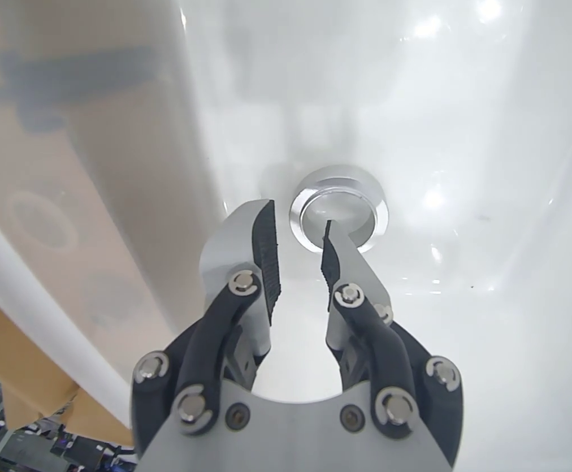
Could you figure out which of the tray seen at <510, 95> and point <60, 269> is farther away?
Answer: It would be the tray seen at <510, 95>.
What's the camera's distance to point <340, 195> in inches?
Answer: Roughly 5.2in from the viewpoint.
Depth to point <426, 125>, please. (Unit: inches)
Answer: It's about 4.4in away.
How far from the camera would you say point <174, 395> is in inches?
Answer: Looks like 2.7in.
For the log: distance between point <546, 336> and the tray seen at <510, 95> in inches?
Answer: The distance is about 7.2in.
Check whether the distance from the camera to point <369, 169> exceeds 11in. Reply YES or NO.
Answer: NO
